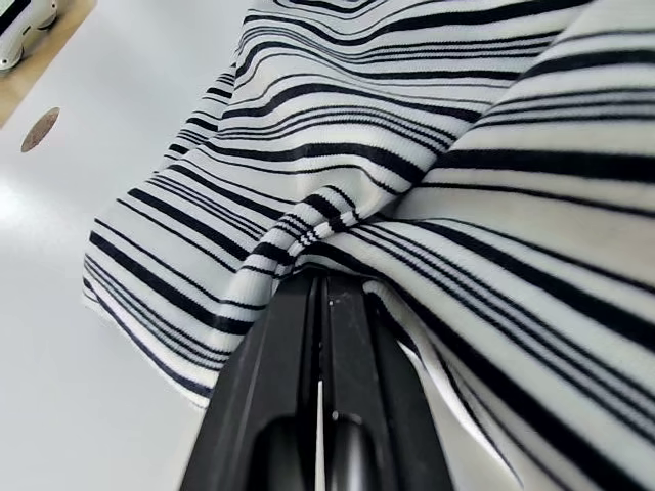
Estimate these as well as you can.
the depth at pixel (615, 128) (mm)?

Looks like 73mm.

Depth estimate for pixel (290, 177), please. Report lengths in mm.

107mm, roughly.

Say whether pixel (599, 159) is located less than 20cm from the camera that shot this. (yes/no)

yes

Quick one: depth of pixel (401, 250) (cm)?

Close to 7.8cm.

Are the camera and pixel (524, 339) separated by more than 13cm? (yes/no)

no

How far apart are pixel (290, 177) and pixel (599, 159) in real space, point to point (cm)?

~8.5cm

